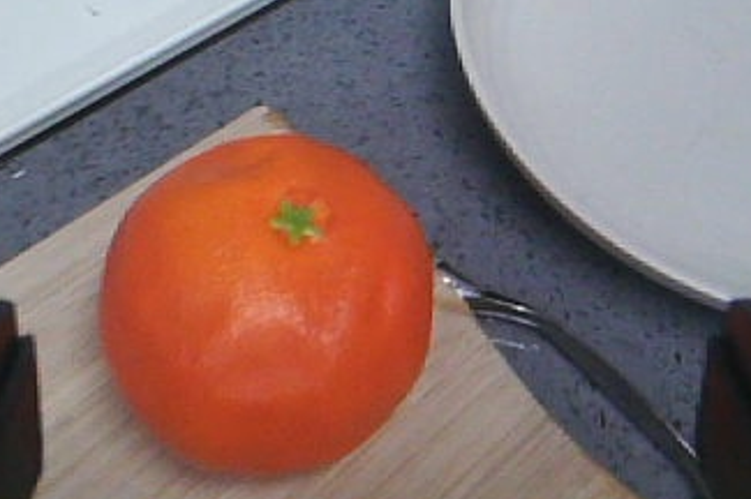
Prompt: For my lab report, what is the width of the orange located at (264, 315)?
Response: 69 mm.

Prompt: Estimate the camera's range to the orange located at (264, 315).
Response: 220 mm.

